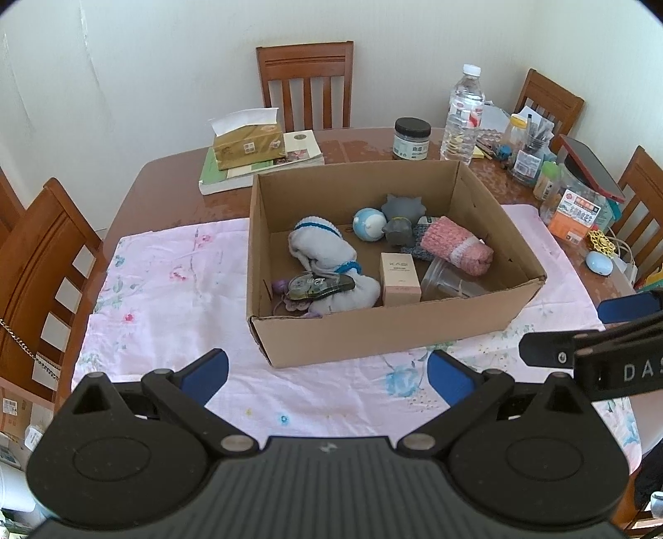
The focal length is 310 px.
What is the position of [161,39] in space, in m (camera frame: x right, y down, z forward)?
(-0.671, -0.967, 0.823)

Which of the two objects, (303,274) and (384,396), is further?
(303,274)

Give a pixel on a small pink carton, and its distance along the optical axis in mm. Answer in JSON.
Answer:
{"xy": [399, 279], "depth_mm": 345}

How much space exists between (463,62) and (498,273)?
4.148ft

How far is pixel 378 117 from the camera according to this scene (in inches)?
49.66

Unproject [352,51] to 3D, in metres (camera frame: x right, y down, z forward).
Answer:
(0.096, -0.896, 0.976)

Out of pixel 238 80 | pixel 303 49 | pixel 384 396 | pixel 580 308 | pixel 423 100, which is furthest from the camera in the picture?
pixel 423 100

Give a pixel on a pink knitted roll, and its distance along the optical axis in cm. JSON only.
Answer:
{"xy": [458, 245], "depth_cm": 32.7}

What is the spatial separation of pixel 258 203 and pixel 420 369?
260 mm

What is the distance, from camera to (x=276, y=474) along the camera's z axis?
50mm

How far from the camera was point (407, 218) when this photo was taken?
1.271 feet

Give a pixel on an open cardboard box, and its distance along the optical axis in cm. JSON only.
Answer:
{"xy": [373, 332], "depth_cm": 27.0}

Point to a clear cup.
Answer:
(449,282)

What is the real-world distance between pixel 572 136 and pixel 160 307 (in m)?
1.53

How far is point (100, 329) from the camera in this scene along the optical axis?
13.43 inches

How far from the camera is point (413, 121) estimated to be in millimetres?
533

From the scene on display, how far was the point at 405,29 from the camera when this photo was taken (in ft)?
3.08

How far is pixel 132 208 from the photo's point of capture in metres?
0.52

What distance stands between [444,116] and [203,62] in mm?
1117

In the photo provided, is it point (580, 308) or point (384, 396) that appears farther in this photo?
point (580, 308)

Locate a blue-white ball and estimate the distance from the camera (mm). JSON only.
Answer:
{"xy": [368, 224], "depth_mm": 395}

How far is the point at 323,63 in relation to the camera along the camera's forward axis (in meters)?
1.01

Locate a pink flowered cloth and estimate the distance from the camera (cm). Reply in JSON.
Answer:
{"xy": [165, 282], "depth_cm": 38.9}
